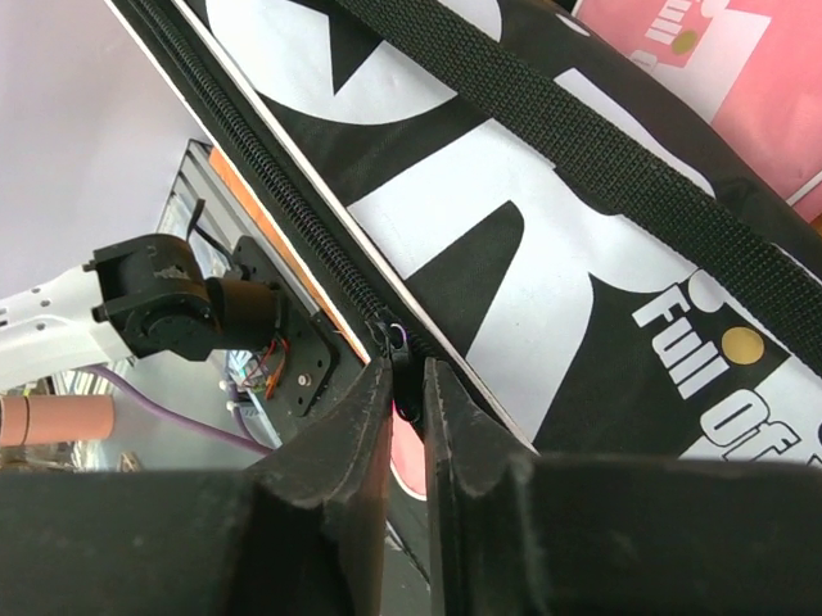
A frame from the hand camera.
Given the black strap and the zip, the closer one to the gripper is the zip.
